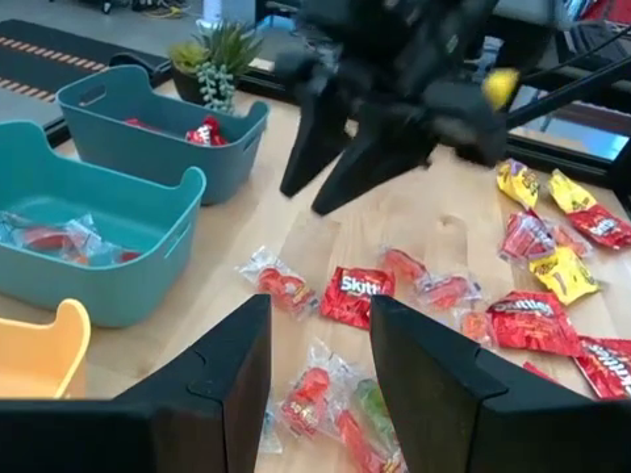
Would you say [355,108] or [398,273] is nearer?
[355,108]

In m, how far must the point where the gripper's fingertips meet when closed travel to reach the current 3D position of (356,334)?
0.26

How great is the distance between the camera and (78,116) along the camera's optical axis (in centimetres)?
40.3

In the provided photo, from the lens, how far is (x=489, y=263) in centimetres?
46.7

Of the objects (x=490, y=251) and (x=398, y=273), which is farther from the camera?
(x=490, y=251)

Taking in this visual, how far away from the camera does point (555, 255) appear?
46.8 centimetres

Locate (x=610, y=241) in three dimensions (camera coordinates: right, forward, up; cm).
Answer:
(35.7, 53.6, -0.6)

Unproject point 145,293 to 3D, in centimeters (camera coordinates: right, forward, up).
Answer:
(-12.3, 29.9, -4.1)

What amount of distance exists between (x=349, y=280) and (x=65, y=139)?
15.04 inches

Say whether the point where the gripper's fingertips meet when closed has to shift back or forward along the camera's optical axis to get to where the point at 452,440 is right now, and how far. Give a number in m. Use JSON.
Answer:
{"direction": "back", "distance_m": 0.042}

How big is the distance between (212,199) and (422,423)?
1.289ft

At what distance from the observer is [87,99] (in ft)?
1.51

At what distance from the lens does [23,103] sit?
2236mm

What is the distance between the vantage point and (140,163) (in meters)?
0.42

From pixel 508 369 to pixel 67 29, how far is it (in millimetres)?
4117

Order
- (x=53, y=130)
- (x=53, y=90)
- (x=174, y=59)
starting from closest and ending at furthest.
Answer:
(x=53, y=130) < (x=174, y=59) < (x=53, y=90)

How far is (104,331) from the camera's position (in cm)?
30.9

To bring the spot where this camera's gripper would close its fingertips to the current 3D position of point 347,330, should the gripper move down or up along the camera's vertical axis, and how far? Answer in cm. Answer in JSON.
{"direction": "down", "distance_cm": 5.8}

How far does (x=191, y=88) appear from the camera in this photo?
1.939 feet

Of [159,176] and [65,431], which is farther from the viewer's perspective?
[159,176]

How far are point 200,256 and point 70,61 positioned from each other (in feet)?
10.16

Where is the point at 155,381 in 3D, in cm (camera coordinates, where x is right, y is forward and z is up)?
(-2.4, 6.1, -2.2)

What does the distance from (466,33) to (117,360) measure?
320 mm

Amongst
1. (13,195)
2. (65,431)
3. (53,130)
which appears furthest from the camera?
(53,130)

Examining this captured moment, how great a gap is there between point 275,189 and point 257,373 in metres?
0.43

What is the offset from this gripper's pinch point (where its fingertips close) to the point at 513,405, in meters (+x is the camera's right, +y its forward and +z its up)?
(0.023, -0.052, -0.002)

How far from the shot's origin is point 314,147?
29.7 cm
